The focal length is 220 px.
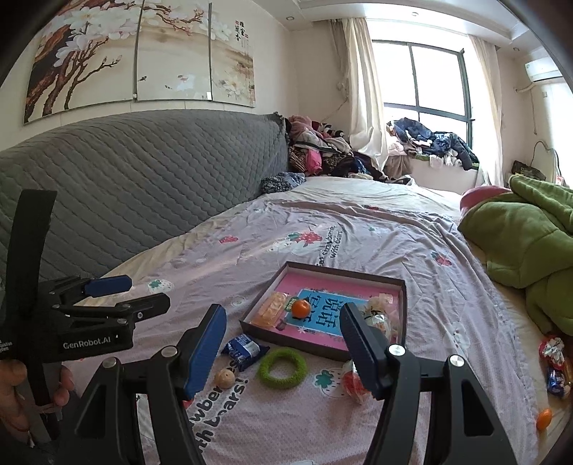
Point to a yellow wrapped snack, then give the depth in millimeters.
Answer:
(273, 309), 422 millimeters

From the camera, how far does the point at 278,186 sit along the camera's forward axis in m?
1.41

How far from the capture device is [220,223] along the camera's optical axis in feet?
2.96

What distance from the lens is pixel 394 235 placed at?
688 mm

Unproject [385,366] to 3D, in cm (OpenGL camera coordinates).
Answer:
(3.8, -4.4, -6.8)

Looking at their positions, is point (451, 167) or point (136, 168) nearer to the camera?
point (136, 168)

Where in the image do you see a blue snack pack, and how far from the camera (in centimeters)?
(244, 350), 34.0 centimeters

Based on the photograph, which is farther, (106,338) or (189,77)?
(189,77)

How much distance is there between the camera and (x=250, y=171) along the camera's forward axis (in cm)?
134.7

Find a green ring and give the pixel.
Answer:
[282,367]

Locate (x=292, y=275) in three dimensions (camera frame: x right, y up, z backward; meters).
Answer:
(0.019, -0.064, -0.562)

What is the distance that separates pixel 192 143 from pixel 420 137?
9.162 ft

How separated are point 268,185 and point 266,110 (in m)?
1.02

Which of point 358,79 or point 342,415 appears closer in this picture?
point 342,415

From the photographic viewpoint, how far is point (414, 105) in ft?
7.59

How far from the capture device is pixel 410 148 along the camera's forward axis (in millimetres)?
2199

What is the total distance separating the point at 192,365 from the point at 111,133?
91.9 cm

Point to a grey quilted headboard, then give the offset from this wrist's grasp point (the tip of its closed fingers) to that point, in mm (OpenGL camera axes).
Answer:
(143, 172), offset (-561, 348, -576)

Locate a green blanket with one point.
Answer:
(526, 243)

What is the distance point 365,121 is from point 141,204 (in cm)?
239.9

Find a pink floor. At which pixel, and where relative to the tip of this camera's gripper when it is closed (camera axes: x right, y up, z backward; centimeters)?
[285, 282], offset (0.2, -4.2, -40.9)

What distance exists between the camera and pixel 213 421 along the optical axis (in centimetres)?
22.9

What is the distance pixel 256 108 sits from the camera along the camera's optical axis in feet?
5.56
